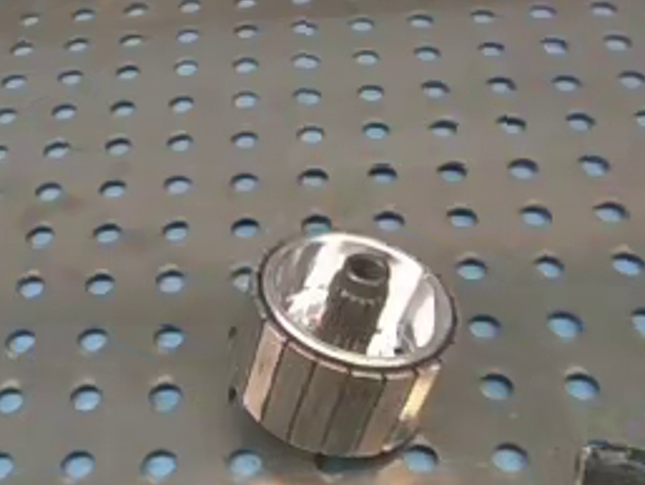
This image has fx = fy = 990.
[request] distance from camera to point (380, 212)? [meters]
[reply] approximately 0.238 meters
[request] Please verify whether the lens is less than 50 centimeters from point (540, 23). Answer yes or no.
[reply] yes
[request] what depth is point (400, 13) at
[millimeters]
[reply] approximately 293 millimeters
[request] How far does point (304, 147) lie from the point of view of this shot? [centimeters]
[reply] approximately 25.3 centimeters
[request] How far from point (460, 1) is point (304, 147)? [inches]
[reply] approximately 2.9 inches
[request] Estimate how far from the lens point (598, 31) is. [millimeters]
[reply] approximately 286 millimeters
